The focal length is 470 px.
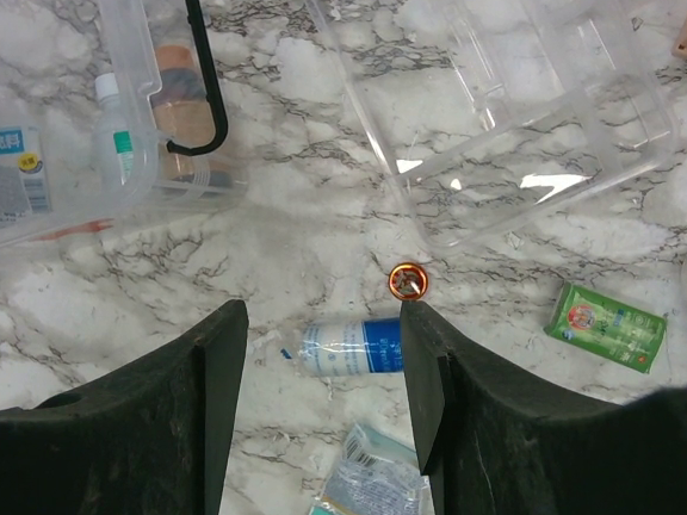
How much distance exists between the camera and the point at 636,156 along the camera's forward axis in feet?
0.905

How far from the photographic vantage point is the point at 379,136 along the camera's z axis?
312mm

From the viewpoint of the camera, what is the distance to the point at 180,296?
0.356 meters

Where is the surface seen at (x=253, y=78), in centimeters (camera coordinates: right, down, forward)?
(-6.4, -12.7, 33.1)

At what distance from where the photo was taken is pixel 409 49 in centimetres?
30.3

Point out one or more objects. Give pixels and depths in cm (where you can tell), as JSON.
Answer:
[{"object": "small orange cap", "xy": [408, 280], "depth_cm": 30.6}, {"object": "black handle", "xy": [203, 53], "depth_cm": 26.7}, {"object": "blue-and-white bottle", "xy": [354, 345], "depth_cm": 29.2}, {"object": "green box", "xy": [605, 324], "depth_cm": 26.6}, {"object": "clear tray", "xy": [497, 95]}]

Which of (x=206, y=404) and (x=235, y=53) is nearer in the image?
(x=206, y=404)

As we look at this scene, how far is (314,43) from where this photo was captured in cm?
31.8

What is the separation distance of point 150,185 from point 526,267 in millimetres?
223

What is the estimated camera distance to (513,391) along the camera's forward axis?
0.076 m

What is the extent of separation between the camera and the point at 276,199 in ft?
1.091

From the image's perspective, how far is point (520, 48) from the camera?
0.942 ft

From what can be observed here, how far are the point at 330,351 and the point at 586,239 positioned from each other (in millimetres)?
172

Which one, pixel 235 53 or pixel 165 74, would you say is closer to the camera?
pixel 165 74

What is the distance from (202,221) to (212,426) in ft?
0.855

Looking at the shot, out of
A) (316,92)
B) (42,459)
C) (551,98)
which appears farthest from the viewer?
(316,92)

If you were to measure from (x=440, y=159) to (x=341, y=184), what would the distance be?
0.222 ft

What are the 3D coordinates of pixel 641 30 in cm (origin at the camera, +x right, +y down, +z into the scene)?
(17.5, -13.4, 27.1)
